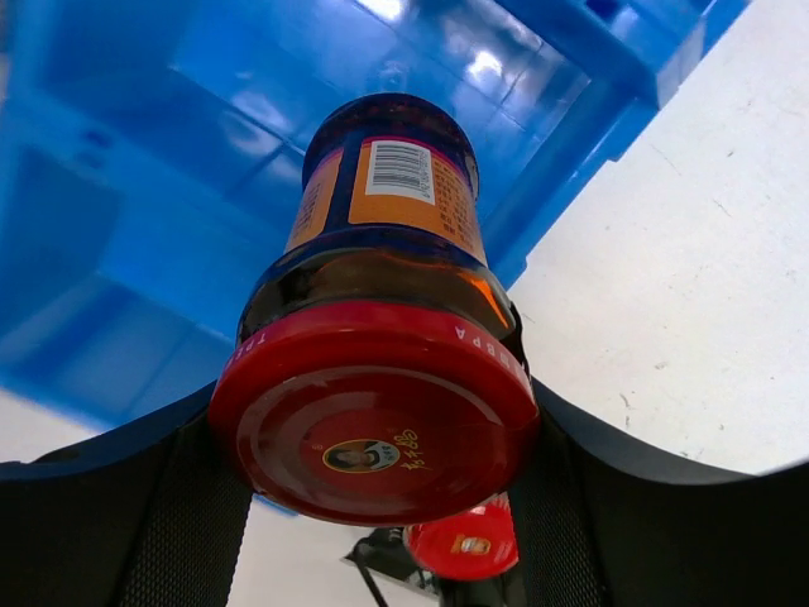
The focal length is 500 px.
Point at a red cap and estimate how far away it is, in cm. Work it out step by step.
Position in the image: (358, 411)
Opposite edges: (213, 396), (534, 431)
Size in pixels = √((534 − 213)² + (431 − 396)²) = 323 px
Actual size ≈ 6.3 cm
Distance from the camera = focal length × actual size / size in pixels = 500 × 6.3 / 323 = 9.8 cm
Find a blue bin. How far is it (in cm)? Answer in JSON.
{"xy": [161, 119], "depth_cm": 23.2}
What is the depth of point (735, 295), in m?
0.338
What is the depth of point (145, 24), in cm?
23.9
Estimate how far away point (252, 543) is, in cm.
48.4
